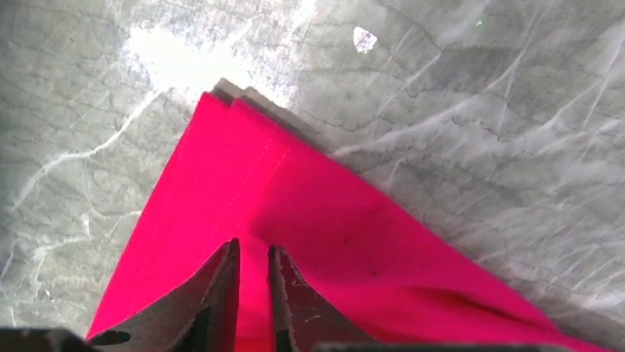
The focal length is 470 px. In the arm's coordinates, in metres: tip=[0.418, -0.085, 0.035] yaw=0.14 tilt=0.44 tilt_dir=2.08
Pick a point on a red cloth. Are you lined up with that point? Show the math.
Red cloth: at (240, 178)
Where the gripper would land: (265, 222)
Offset right in the image ≈ -0.010 m
Offset up in the image ≈ 0.017 m
Image right, in the arm's axes = (cos(yaw), sin(yaw)) = (cos(0.14), sin(0.14)) = (0.990, 0.140)
Image up, in the arm's axes = (-sin(yaw), cos(yaw)) = (-0.140, 0.990)
Move = offset right × image right + offset up × image up = -0.010 × (0.990, 0.140) + 0.017 × (-0.140, 0.990) = (-0.012, 0.015) m
Goal = tip + move = (0.418, -0.085) + (-0.012, 0.015) = (0.406, -0.070) m
Length of the move = √((-0.012)² + 0.015²) = 0.019 m
Lined up (within 0.02 m)? 0.019 < 0.02, so yes
